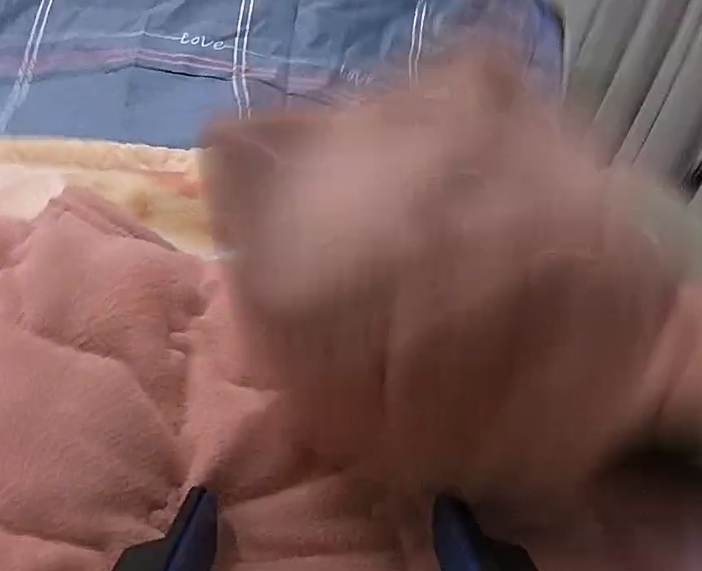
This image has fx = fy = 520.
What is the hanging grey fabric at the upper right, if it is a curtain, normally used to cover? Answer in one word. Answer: Window
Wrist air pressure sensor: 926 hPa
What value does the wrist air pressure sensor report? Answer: The wrist air pressure sensor reports 926 hPa.
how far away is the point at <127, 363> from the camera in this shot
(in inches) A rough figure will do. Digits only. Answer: 5
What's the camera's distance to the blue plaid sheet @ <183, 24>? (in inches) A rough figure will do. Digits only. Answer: 26
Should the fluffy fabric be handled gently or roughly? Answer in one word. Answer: Gently
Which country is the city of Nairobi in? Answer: Nairobi is in Kenya.
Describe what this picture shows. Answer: A gripper is over fluffy pink fabric, part of which is blurred by motion, with a blue patterned cloth with white lines behind it.
